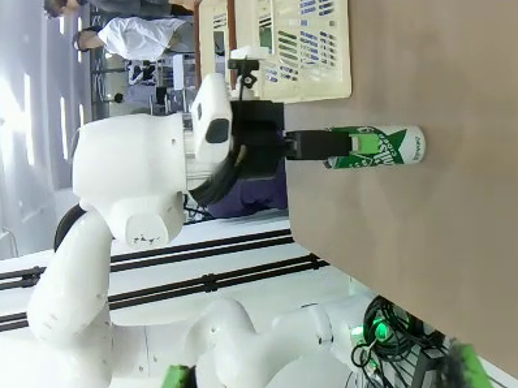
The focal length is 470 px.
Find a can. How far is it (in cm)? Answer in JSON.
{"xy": [378, 145], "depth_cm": 55.8}
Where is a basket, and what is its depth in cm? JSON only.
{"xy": [280, 1], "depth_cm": 68.4}
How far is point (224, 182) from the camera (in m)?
0.49
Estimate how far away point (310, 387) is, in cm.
178.9
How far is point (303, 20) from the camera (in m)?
0.71
